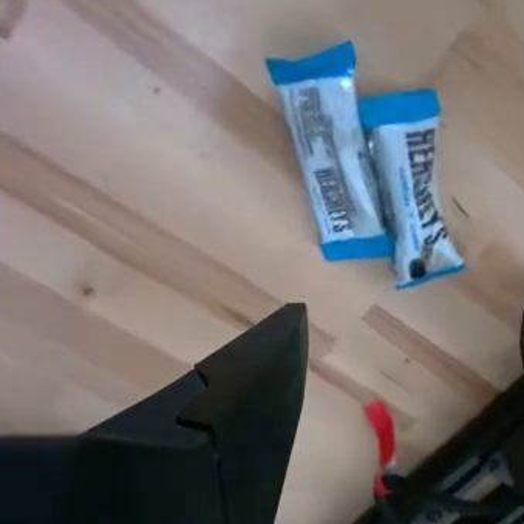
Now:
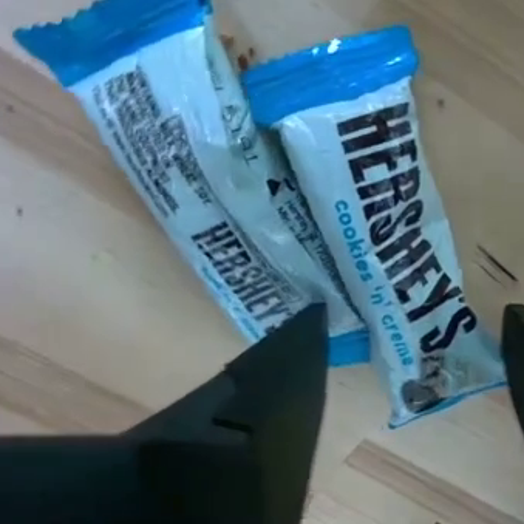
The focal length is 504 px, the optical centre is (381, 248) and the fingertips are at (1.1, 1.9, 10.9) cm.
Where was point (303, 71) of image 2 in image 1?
[389, 105]
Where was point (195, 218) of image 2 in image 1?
[320, 162]
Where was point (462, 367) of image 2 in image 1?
[438, 256]
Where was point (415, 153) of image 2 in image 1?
[433, 151]
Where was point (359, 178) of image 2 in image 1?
[412, 159]
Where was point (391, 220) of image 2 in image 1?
[421, 180]
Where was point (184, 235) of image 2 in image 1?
[311, 170]
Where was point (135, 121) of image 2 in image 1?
[307, 110]
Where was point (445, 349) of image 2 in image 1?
[433, 245]
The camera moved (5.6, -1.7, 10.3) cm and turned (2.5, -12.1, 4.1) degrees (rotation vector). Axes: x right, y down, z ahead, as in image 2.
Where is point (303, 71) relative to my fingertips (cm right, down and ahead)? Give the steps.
In image 1: (389, 105)
Lens distortion: small
Corrected for the turn = (389, 105) rotated by (-2.5, 12.1, -4.1) degrees = (487, 121)
Parallax in x = 487 - 303 = 184 px
Pixels from centre = 487 - 381 = 106 px
Depth = (focal length × move right - pixels from centre × move ahead) / parallax = (504 × 5.6 - 106 × 10.3) / 184 = (2822.4 - 1091.8) / 184 = 1730.6 / 184 = 9.4 cm
Right of the camera = (x - centre x) × depth / focal length = (303 - 381) × 9.4 / 504 = -1.5 cm
Down from the camera = (y - centre y) × depth / focal length = (71 - 248) × 9.4 / 504 = -3.3 cm
From the fingertips = (right, down, depth) - fingertips = (-1.5, -3.3, 9.4) - (1.1, 1.9, 10.9) = (-2.6, -5.2, -1.5) cm
Would closing now pinch that exact spot? no
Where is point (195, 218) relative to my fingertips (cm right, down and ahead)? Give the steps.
In image 1: (320, 162)
Lens distortion: small
Corrected for the turn = (320, 162) rotated by (-2.5, 12.1, -4.1) degrees = (422, 186)
Parallax in x = 422 - 195 = 227 px
Pixels from centre = 422 - 381 = 41 px
Depth = (focal length × move right - pixels from centre × move ahead) / parallax = (504 × 5.6 - 41 × 10.3) / 227 = (2822.4 - 422.3) / 227 = 2400.1 / 227 = 10.6 cm
Right of the camera = (x - centre x) × depth / focal length = (195 - 381) × 10.6 / 504 = -3.9 cm
Down from the camera = (y - centre y) × depth / focal length = (218 - 248) × 10.6 / 504 = -0.6 cm
From the fingertips = (right, down, depth) - fingertips = (-3.9, -0.6, 10.6) - (1.1, 1.9, 10.9) = (-5.0, -2.5, -0.3) cm
Would closing now pinch that exact spot? no
